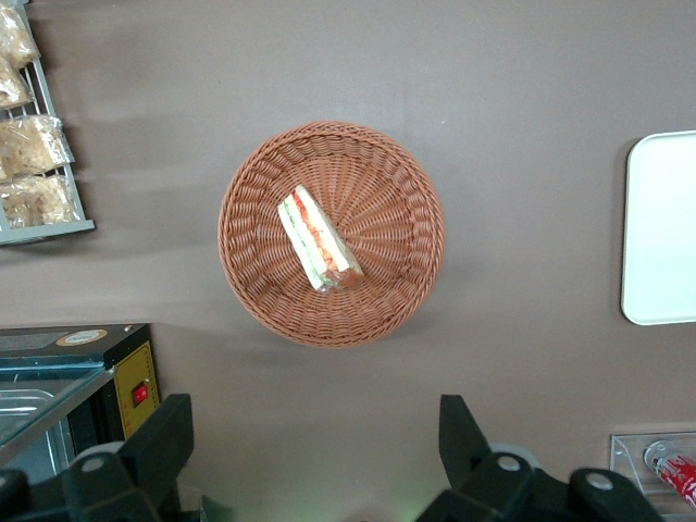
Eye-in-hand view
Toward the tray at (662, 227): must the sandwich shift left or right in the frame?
right
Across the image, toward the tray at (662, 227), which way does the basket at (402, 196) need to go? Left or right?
right
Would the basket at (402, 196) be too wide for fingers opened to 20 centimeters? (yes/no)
Yes.
